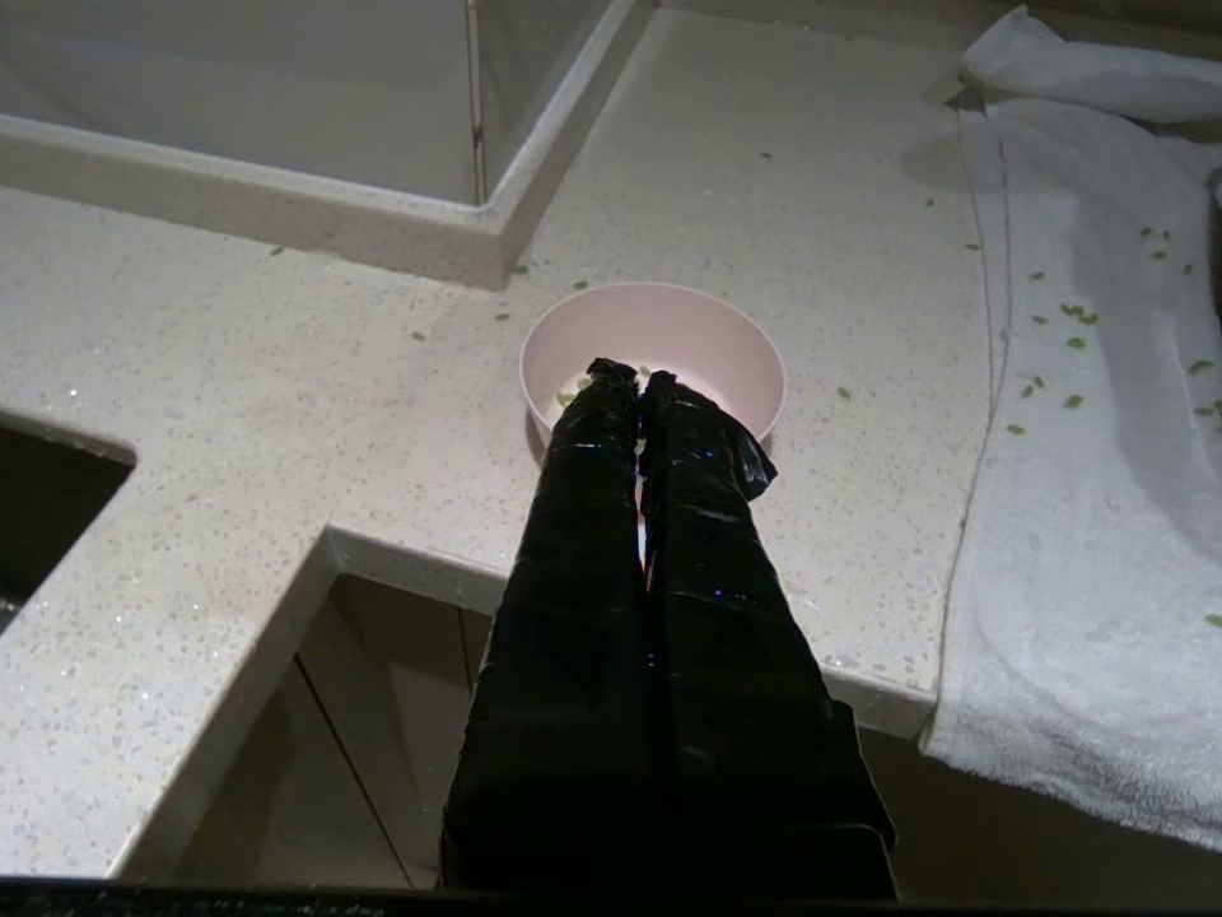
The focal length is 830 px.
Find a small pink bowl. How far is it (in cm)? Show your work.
Position in the image: (660, 326)
Edges: (519, 363), (780, 360)
Size in pixels = sqrt((780 - 519)**2 + (363 - 360)**2) = 261 px
Actual size ~ 12.2 cm
Depth = focal length * actual size / size in pixels = 830 * 12.2 / 261 = 38.8 cm
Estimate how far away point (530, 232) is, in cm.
49.9
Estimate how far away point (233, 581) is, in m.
0.346
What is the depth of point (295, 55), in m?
0.410
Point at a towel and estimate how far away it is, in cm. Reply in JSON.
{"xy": [1152, 664], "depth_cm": 33.5}
